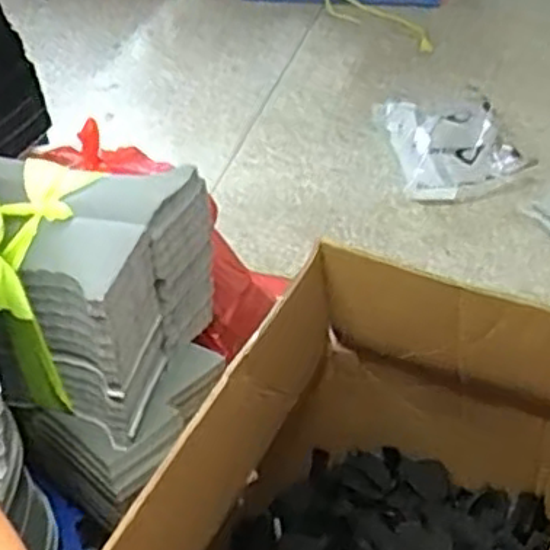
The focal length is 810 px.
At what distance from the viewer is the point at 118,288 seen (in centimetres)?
79.4

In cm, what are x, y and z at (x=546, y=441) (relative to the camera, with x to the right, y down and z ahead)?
(31.5, 19.3, 92.6)

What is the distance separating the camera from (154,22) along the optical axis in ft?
7.565

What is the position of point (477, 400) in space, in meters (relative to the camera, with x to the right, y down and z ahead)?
(0.237, 0.147, 0.937)

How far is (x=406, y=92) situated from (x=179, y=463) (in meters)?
1.539

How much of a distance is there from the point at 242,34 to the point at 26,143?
1.166 metres

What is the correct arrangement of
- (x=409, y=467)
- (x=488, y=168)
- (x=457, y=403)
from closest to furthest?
(x=457, y=403) → (x=409, y=467) → (x=488, y=168)

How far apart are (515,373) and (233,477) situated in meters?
0.315

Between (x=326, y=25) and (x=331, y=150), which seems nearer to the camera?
(x=331, y=150)

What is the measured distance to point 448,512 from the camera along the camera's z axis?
95.9cm

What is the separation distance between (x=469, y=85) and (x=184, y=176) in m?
1.245

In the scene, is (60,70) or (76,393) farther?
(60,70)

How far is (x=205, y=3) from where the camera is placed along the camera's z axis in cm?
236.5

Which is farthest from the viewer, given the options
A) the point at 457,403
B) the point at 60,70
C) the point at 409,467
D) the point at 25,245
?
the point at 60,70

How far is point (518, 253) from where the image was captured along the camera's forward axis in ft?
5.208

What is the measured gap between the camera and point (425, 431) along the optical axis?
1022 mm

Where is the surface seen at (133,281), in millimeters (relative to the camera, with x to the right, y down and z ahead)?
(-144, 7, 828)

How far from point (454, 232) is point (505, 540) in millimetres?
859

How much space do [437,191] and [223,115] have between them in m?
0.629

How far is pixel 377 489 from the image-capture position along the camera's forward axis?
1.045m

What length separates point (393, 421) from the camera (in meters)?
1.038

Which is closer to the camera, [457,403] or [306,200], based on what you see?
[457,403]

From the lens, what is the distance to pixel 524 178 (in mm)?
1711
